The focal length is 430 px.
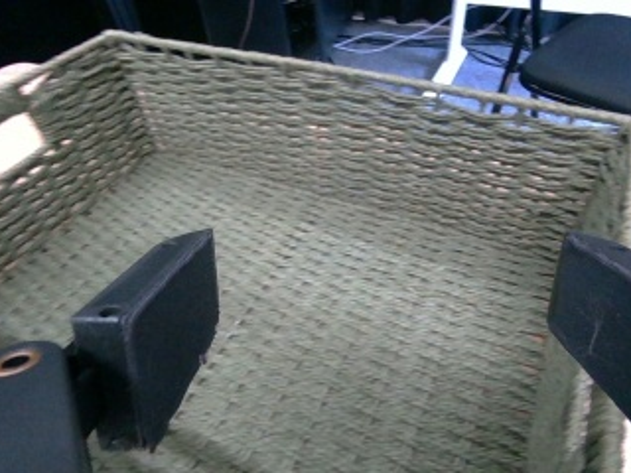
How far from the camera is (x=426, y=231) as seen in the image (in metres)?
0.321

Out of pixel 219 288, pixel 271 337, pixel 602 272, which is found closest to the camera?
pixel 602 272

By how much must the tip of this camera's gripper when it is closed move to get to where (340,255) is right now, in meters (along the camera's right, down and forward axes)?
(0.003, 0.005, 0.204)

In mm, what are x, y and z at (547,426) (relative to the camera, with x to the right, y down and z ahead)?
(105, 86, 187)

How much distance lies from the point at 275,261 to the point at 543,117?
0.660 feet

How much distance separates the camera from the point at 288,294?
11.75 inches

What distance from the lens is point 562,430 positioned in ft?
0.533

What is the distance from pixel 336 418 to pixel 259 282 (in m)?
0.111

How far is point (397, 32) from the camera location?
195.6 centimetres

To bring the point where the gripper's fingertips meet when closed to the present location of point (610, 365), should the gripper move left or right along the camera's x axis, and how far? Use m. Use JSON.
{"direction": "right", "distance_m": 0.040}

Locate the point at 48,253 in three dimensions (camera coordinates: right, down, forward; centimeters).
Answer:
(-20.9, 1.3, 34.6)

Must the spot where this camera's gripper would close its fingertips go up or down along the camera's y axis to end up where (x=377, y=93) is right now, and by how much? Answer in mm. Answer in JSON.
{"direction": "up", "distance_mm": 99}

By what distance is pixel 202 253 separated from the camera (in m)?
0.089

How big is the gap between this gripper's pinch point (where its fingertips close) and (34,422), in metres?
0.078

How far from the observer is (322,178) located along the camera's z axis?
1.122 feet

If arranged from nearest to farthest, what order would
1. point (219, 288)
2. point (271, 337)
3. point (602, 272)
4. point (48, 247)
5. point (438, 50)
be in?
point (602, 272) → point (271, 337) → point (219, 288) → point (48, 247) → point (438, 50)

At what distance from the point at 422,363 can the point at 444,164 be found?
12.9 centimetres

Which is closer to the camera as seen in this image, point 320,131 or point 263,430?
point 263,430

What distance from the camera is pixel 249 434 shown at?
238mm

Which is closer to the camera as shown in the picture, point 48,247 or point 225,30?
point 48,247

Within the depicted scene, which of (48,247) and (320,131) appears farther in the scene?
(48,247)

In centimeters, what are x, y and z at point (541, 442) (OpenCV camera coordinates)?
(10.3, 9.4, 18.9)

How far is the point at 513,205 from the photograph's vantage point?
27.6 centimetres

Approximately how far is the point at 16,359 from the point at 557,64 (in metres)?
0.978

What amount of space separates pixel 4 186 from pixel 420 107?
29.3 cm

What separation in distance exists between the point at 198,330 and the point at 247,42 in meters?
1.620

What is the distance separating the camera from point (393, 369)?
252 millimetres
